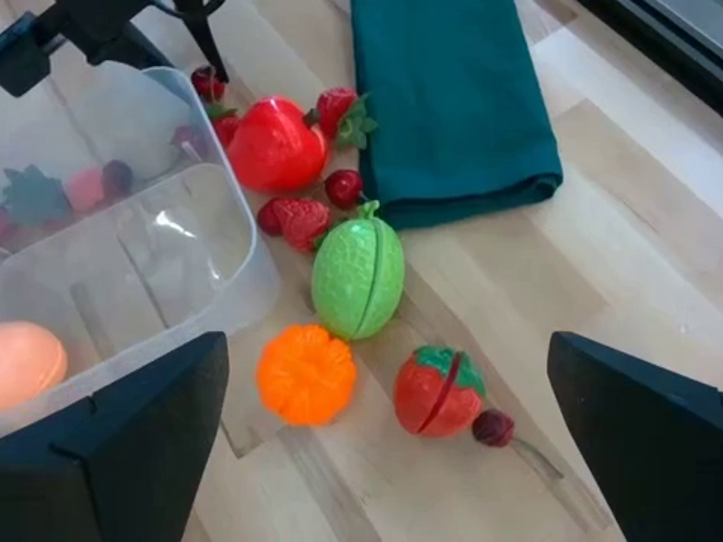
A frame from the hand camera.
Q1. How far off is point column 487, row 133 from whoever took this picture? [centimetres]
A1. The camera is separated from point column 487, row 133 by 31.1 cm.

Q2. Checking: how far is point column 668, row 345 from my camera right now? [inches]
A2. In this image, the depth of point column 668, row 345 is roughly 10.5 in.

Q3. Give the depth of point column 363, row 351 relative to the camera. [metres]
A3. Relative to the camera, point column 363, row 351 sits at a depth of 0.282 m.

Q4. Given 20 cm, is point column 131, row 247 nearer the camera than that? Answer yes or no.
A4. No

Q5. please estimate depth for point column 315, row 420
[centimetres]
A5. Relative to the camera, point column 315, row 420 sits at a depth of 24.8 cm.

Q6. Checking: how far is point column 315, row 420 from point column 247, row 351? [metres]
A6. The distance separating point column 315, row 420 and point column 247, row 351 is roughly 0.066 m.

